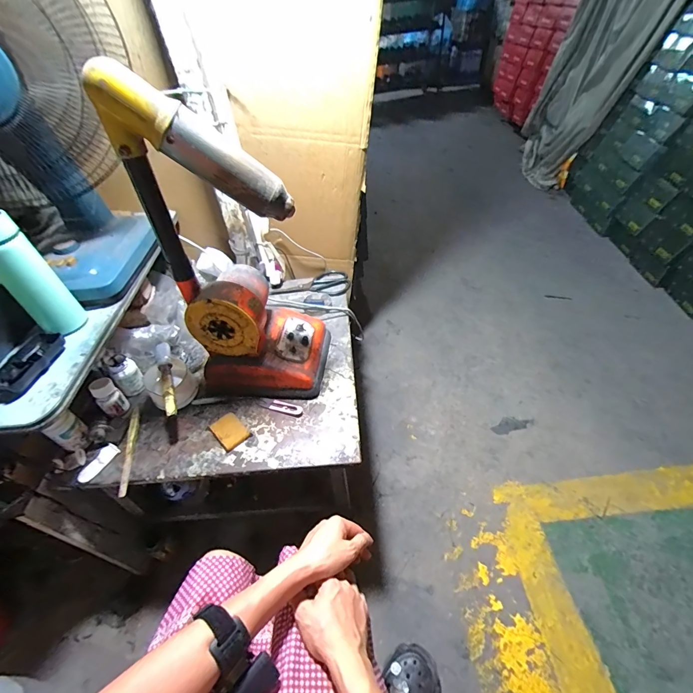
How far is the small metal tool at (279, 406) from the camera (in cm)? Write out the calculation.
Edges: (260, 401), (303, 412)
Physical size across the view ≈ 8.8 cm
Size in pixels = sqrt((303 - 260)^2 + (412 - 401)^2) = 44 px
Focal length ≈ 350 px
Distance = focal length * physical size / size in pixels = 350 * 8.8 / 44 = 70.0 cm
